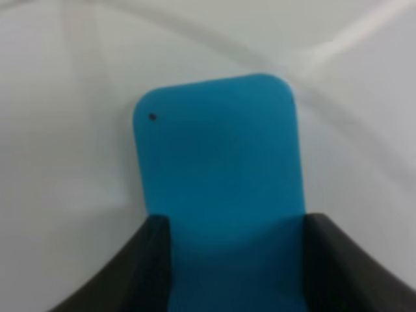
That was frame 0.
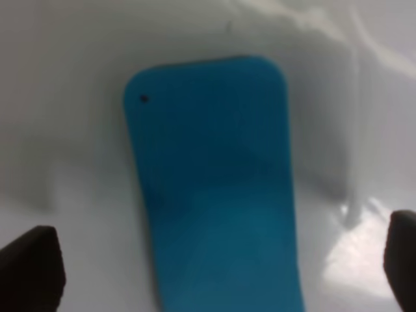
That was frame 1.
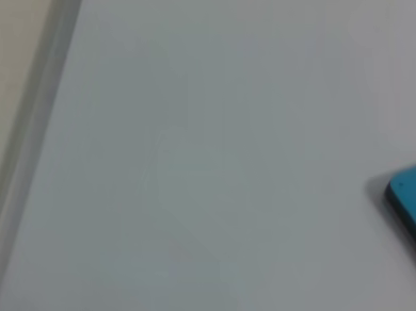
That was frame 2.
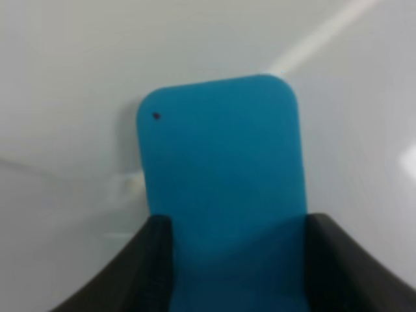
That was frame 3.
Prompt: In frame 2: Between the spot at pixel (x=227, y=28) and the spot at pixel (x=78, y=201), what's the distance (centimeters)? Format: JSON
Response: {"estimate_cm": 17.2}

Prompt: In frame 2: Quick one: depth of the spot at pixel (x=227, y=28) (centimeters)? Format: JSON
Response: {"estimate_cm": 46.1}

